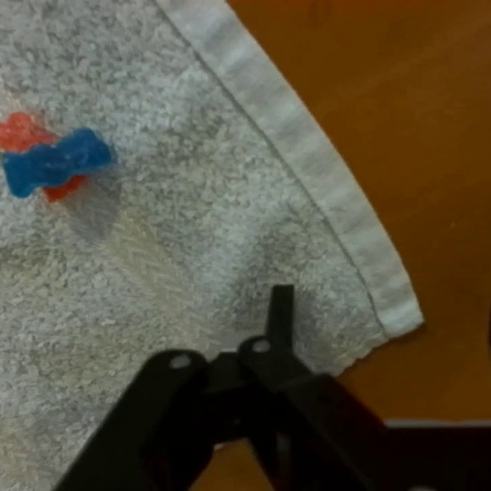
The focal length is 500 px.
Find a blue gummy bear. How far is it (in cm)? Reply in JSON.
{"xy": [56, 162], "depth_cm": 14.0}
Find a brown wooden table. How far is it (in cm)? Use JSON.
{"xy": [465, 171], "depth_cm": 15.9}
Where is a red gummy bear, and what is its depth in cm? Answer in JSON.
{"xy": [18, 131], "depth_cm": 14.5}
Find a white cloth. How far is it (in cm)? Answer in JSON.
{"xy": [172, 137], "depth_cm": 14.9}
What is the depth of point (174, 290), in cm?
16.7
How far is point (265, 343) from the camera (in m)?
0.122
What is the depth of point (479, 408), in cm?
19.2
